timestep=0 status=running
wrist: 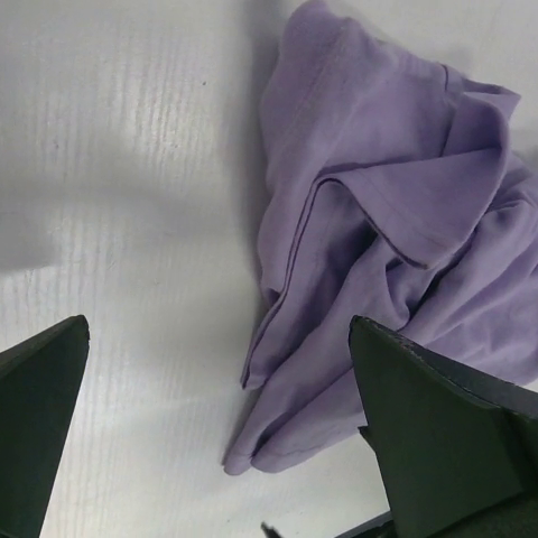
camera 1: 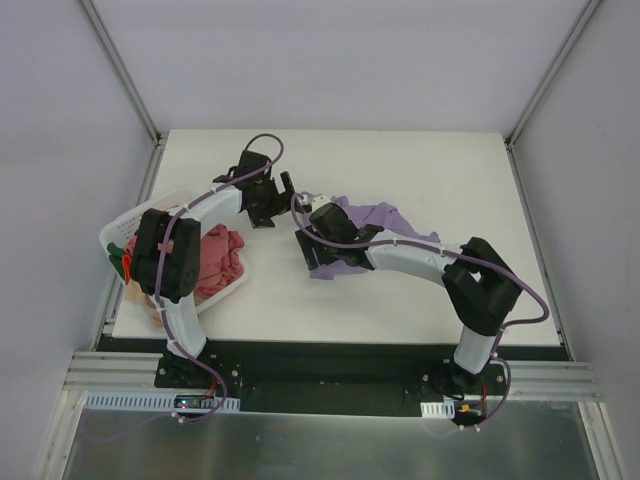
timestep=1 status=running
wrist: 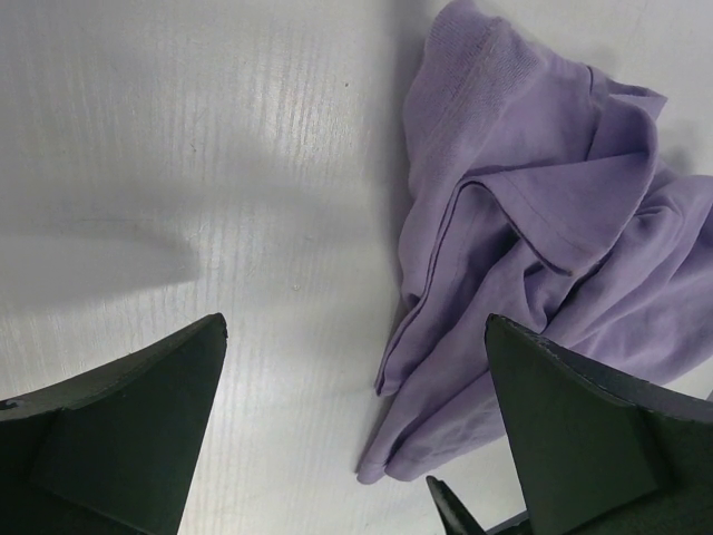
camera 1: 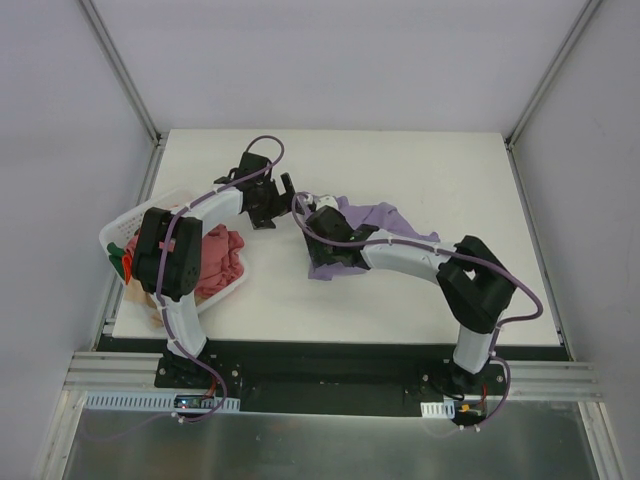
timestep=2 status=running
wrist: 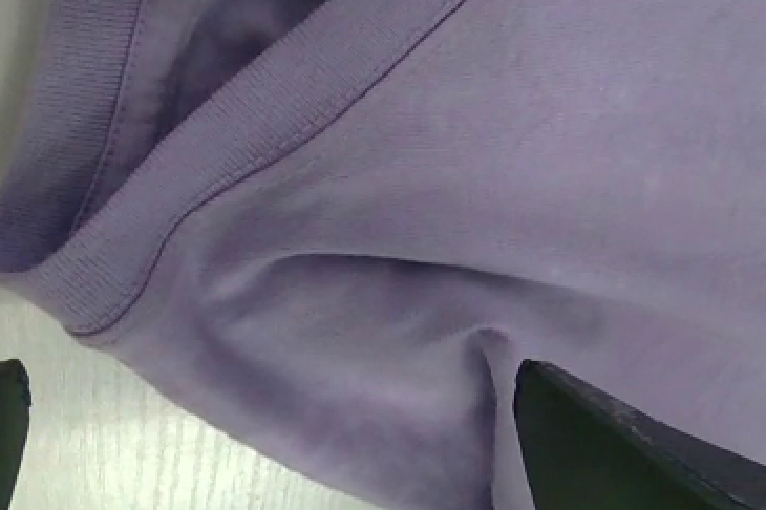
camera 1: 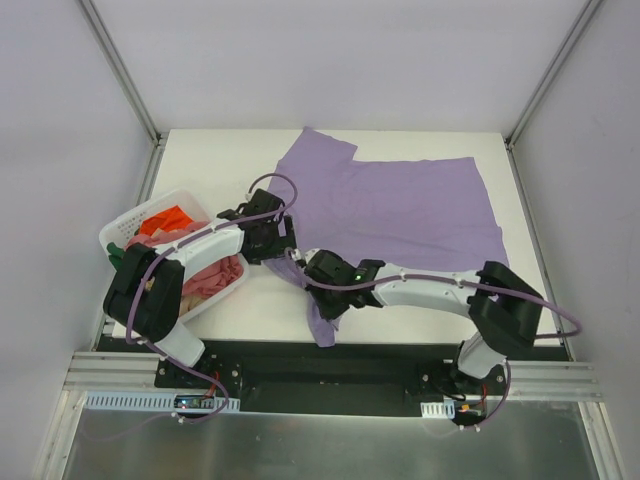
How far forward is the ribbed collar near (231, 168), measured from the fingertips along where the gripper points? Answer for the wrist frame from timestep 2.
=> About 32 mm
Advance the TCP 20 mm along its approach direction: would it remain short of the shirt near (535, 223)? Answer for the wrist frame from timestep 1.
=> Yes
